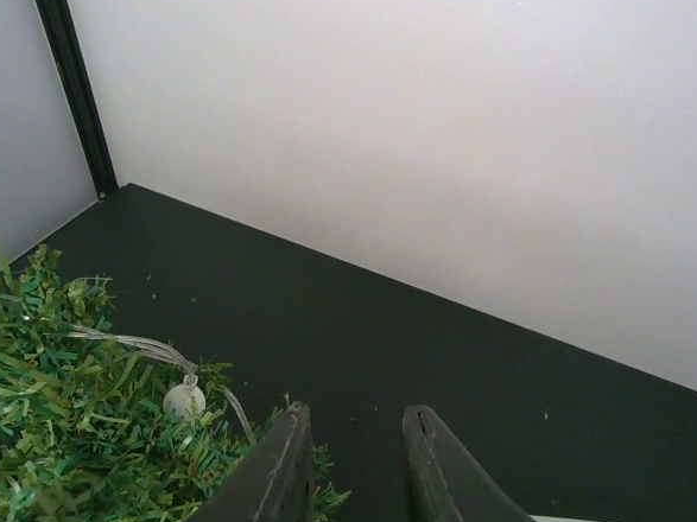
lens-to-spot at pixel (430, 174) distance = 61.5cm.
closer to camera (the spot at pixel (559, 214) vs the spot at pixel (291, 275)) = The spot at pixel (559, 214).
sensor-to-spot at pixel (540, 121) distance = 51.9cm.
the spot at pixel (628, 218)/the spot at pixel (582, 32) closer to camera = The spot at pixel (582, 32).
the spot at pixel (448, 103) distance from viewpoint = 54.8cm.
